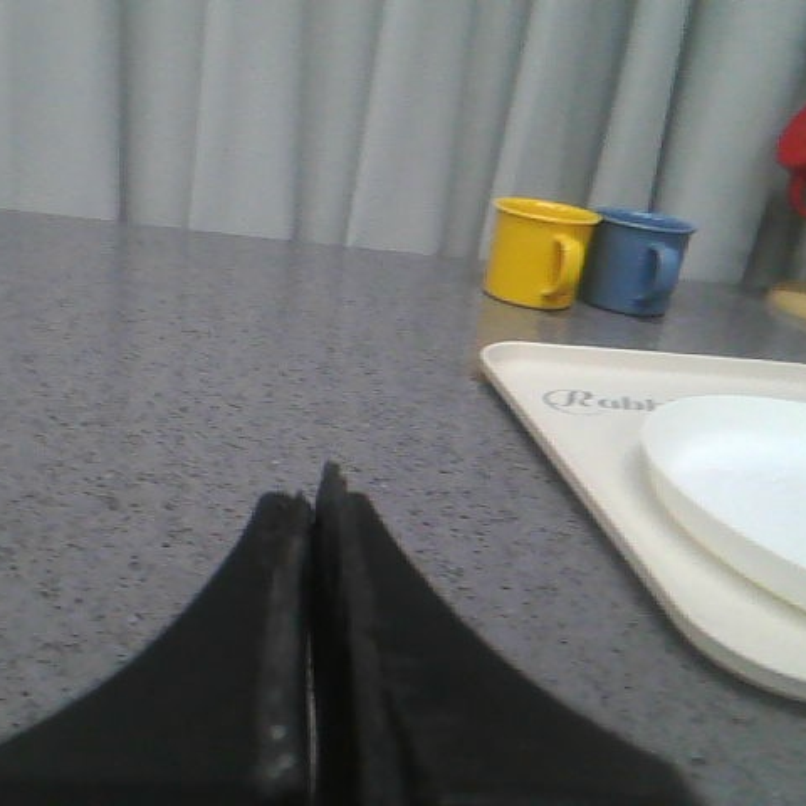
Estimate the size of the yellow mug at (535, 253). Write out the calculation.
True size ≈ 6.9 cm
Opposite edges: (491, 247), (584, 260)
Size in the image = √((584 - 491)² + (260 - 247)²) = 94 px
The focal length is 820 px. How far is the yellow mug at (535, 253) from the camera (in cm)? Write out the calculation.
Distance = focal length × true size / size in the image = 820 × 6.9 / 94 = 60.2 cm
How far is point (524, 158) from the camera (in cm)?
69.0
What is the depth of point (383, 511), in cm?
30.7
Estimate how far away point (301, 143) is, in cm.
67.9
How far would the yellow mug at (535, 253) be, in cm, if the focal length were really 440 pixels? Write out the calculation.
Distance = focal length × true size / size in the image = 440 × 6.9 / 94 = 32.3 cm
